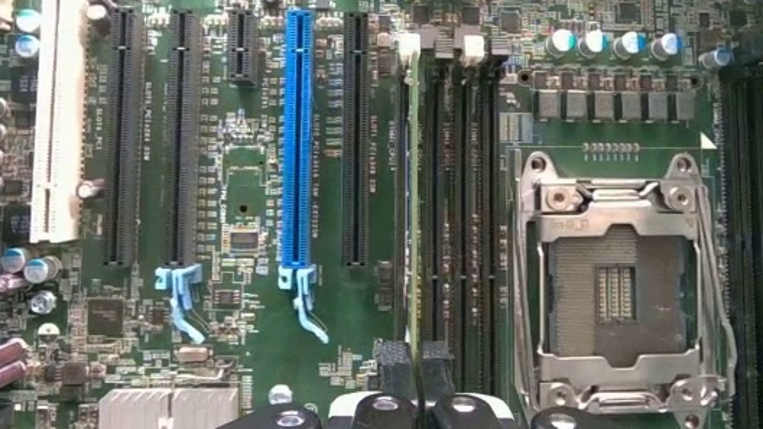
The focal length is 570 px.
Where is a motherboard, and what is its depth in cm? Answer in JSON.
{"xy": [249, 168], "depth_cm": 20.6}
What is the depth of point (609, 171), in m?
0.213
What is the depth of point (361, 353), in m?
0.204
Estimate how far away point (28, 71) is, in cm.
20.3
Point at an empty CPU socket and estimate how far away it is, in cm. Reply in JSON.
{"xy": [616, 283], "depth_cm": 20.8}
